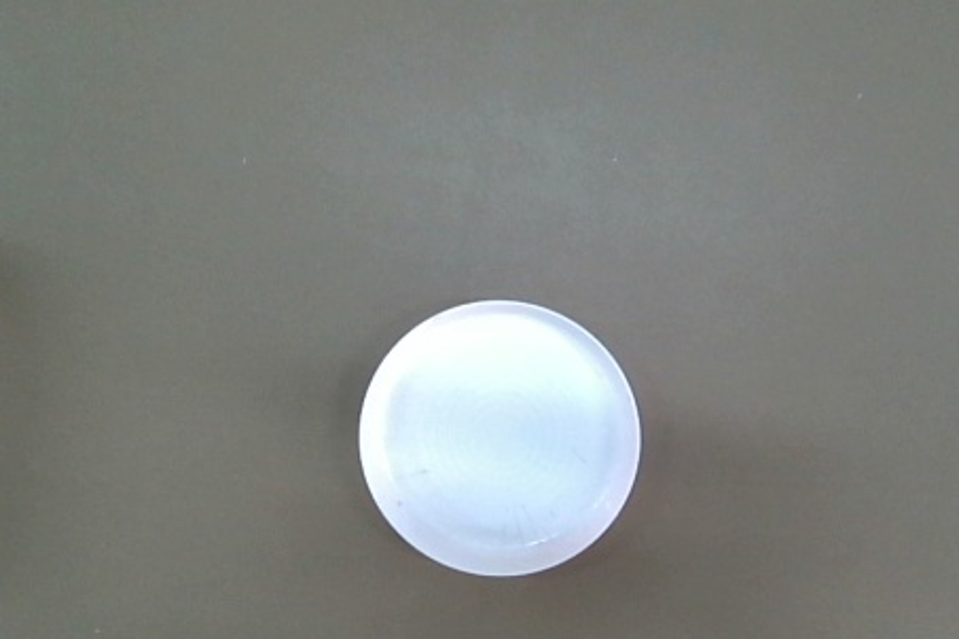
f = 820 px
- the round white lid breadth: 184 mm
